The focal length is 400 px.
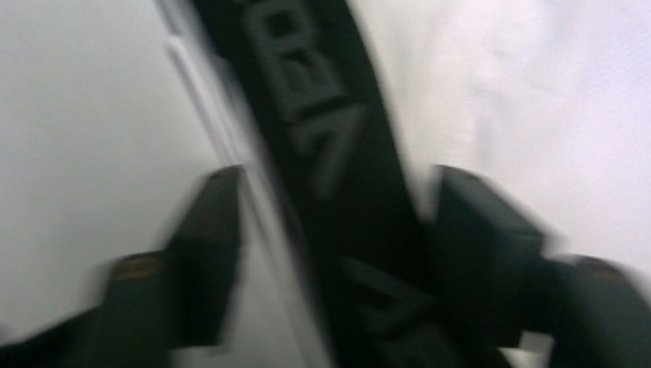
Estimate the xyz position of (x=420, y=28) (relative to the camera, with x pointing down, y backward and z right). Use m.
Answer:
(-0.051, -0.131, 0.031)

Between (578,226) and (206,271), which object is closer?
(206,271)

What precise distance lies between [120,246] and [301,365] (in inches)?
2.18

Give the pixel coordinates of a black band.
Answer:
(318, 138)

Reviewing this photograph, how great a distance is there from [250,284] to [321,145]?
0.041 metres

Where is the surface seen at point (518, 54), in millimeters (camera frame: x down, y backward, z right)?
(-43, -134, 64)

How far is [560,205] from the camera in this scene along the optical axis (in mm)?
122

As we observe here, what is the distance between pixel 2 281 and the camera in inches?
3.69

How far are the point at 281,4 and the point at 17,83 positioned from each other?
7.8 centimetres

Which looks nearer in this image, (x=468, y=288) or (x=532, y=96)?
(x=468, y=288)

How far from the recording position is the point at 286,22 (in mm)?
94

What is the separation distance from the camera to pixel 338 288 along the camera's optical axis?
0.267 ft

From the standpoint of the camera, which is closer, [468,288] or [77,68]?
[468,288]

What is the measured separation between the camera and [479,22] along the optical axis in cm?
13.5

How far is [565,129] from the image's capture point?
13.0 centimetres

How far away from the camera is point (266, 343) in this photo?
0.331ft

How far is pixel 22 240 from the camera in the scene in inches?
3.80

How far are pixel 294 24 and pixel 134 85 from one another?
51 mm
